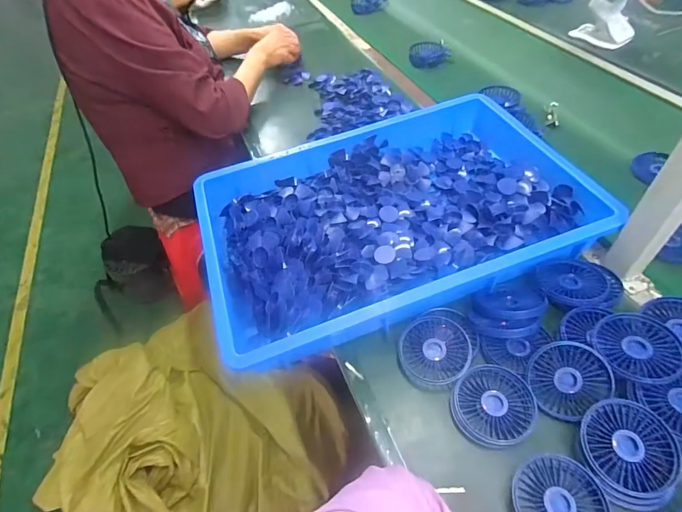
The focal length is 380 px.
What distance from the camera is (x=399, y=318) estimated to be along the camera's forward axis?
1.686 feet

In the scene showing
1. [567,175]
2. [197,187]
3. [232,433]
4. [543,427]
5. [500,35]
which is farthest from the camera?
[500,35]

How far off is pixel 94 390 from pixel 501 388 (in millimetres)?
946

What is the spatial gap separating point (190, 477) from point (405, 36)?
1.25 metres

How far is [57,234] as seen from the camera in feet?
5.36

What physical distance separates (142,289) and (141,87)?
88.8 cm

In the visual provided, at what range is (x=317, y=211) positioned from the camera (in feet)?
2.02

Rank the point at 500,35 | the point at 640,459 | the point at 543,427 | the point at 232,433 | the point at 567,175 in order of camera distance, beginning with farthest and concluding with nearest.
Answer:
the point at 500,35 → the point at 232,433 → the point at 567,175 → the point at 543,427 → the point at 640,459

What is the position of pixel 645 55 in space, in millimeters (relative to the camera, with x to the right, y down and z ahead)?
(698, -460, 883)

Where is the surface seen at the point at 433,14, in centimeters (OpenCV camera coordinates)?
(29.3, -75.8, 121.2)

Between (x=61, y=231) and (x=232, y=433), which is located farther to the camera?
(x=61, y=231)

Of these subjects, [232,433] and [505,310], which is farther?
[232,433]

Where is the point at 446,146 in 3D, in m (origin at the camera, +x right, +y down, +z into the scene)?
(0.202, -0.211, 0.741)

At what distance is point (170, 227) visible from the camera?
3.486 ft

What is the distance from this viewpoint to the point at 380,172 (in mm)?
671

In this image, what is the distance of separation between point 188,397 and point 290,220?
2.210 ft

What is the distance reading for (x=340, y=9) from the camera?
3.912ft

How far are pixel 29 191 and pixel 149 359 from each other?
149.7 cm

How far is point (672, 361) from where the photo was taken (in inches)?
16.97

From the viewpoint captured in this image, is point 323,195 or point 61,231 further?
point 61,231

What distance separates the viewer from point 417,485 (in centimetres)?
35.6

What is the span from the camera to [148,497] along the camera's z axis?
2.794ft

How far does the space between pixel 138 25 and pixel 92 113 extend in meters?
0.24
